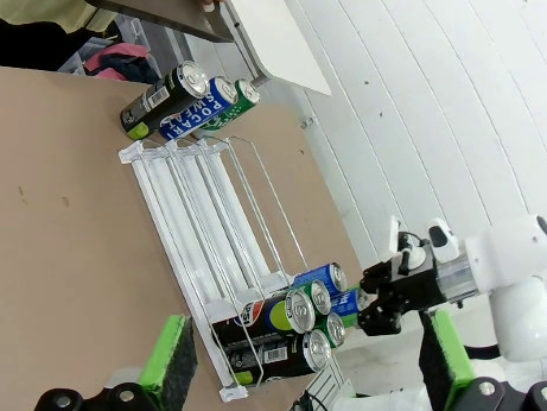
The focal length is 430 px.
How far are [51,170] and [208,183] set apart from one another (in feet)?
0.949

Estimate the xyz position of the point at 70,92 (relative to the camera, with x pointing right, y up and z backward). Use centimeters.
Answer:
(-27.4, 15.3, -52.5)

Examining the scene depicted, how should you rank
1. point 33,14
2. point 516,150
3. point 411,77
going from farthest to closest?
point 411,77 > point 516,150 > point 33,14

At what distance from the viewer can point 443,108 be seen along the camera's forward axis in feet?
4.126

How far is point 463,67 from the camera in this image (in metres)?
1.213

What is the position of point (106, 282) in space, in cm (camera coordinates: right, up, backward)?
(-19.5, -9.1, -47.3)

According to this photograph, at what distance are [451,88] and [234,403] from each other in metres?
1.112

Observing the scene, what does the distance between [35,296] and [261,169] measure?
577 mm

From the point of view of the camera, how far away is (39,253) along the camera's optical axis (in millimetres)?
410

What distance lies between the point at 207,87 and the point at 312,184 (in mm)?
577

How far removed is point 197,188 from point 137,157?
5.07 inches

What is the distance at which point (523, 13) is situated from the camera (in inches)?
43.38

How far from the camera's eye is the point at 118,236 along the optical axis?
513 millimetres

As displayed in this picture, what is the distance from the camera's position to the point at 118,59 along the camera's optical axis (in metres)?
1.717

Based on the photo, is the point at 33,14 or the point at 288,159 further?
the point at 288,159

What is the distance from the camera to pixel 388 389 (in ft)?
7.193

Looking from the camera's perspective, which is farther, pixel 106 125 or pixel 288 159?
pixel 288 159

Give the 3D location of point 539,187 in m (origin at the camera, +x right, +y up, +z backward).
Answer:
(0.825, 0.049, -1.158)

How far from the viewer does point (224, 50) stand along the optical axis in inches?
66.55

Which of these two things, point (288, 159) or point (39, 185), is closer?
point (39, 185)

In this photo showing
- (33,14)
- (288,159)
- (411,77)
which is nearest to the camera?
(33,14)

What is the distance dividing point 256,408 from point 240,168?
1.413ft

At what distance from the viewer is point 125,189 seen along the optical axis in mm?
554
